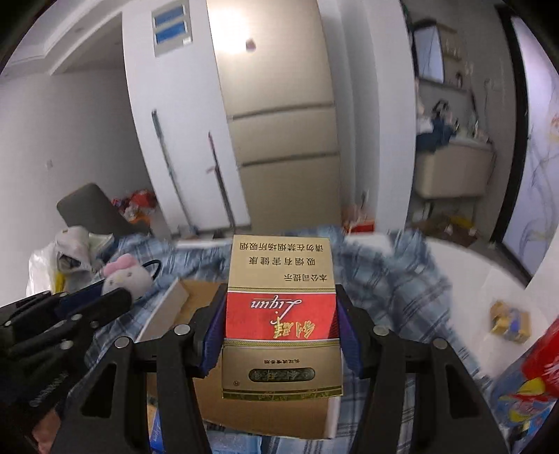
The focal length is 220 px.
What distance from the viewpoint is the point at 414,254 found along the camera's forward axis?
0.308 meters

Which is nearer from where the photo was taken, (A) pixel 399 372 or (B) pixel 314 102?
(A) pixel 399 372

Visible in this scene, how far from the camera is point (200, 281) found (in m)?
0.297

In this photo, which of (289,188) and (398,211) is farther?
(398,211)

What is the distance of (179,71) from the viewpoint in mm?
1097

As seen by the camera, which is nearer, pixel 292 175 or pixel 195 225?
pixel 292 175

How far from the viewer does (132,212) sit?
2.251m

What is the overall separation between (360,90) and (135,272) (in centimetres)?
144.4

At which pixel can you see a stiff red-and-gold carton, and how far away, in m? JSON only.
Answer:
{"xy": [281, 314], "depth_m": 0.096}

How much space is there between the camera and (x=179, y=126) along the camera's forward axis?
53.06 inches

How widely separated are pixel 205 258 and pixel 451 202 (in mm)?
2150

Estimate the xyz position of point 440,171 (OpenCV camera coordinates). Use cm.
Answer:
(101.0, -38.2, 101.9)

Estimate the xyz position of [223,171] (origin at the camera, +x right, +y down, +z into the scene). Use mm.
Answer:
(-420, -468, 1549)

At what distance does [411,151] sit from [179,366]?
1.343 meters

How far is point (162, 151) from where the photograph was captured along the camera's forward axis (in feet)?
4.730

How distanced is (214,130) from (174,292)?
1.399 m

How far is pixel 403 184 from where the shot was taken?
3.700 ft

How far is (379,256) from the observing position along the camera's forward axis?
0.957 ft
